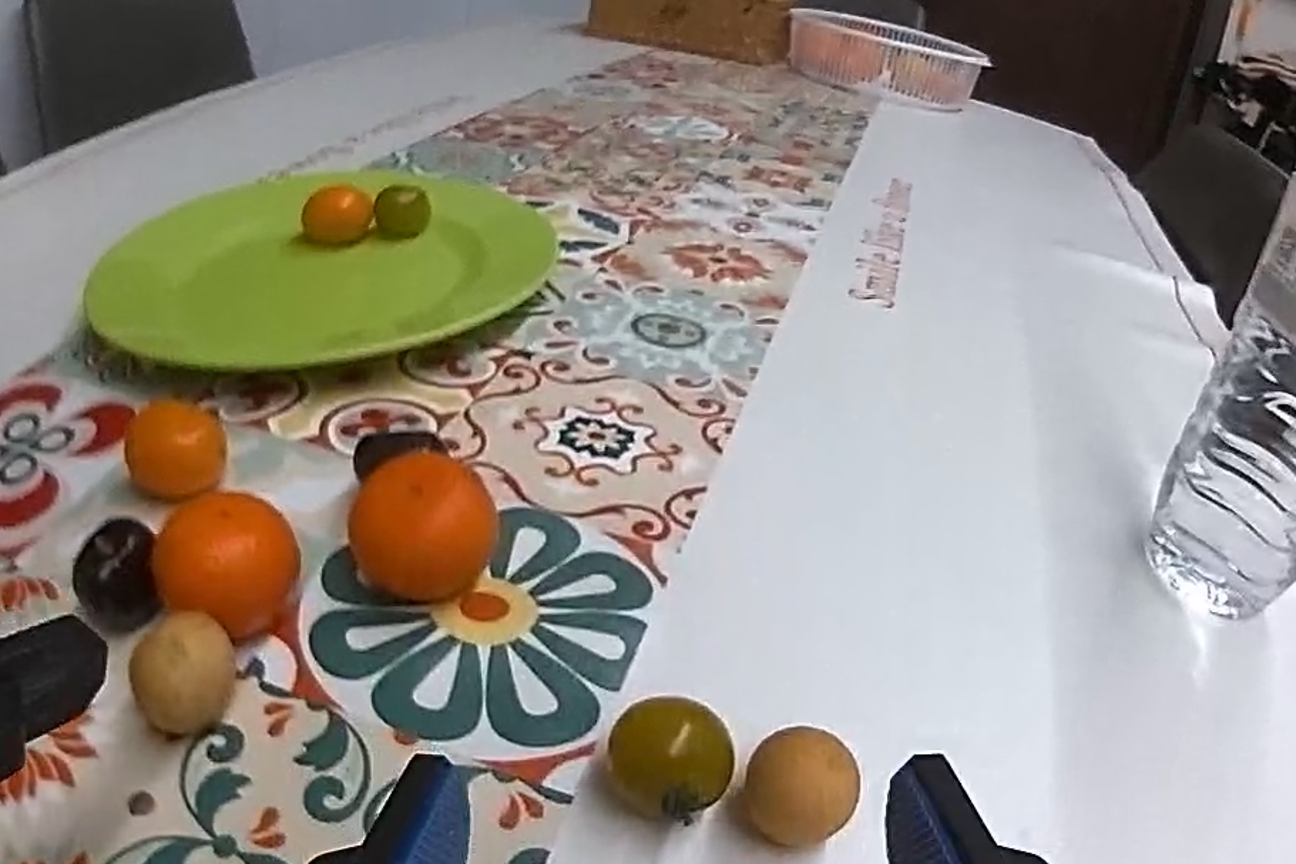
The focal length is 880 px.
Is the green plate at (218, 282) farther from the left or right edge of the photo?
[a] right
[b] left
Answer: a
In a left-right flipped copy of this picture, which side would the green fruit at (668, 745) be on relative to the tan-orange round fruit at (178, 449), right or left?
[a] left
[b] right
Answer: a
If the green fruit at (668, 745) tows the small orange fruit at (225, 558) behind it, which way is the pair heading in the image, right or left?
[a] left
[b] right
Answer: b
